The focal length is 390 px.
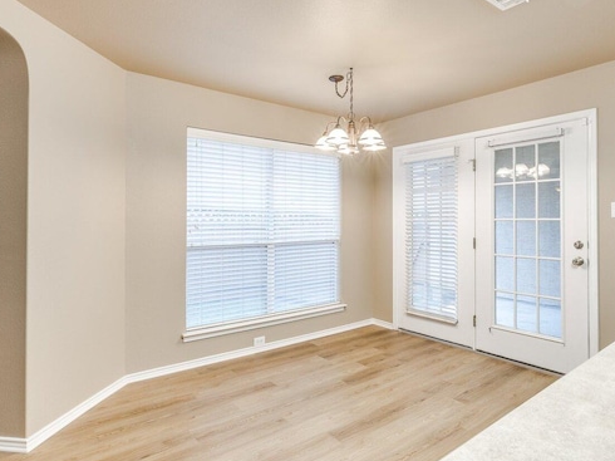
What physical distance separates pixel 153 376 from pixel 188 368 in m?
0.30

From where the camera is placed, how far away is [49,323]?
2.44 metres

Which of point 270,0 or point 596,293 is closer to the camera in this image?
point 270,0

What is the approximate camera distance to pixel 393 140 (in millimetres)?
4574

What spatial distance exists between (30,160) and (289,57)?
1.80 metres

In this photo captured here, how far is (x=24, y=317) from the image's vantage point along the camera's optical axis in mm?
2277

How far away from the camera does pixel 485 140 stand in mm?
3688

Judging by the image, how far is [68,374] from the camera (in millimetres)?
2601

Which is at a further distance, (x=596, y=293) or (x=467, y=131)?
(x=467, y=131)

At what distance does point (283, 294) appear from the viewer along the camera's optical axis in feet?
13.5

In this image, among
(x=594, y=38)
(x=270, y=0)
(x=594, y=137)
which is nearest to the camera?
(x=270, y=0)

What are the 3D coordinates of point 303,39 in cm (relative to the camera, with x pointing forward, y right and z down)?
(251, -3, -127)

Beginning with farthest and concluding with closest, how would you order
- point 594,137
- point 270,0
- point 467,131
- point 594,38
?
point 467,131, point 594,137, point 594,38, point 270,0

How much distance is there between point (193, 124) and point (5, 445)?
2.59 m

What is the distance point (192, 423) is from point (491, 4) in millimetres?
3100

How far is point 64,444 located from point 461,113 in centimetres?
417

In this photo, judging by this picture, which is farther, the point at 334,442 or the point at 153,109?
the point at 153,109

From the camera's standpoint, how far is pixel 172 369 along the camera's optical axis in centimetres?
339

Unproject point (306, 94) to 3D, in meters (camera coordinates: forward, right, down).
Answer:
(3.65, 0.00, -1.30)

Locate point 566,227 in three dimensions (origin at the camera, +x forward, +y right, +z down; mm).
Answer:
(3171, 2155, -24)

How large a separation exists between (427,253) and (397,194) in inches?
30.6

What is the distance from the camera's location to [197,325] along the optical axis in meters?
3.54

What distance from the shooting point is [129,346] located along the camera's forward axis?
126 inches
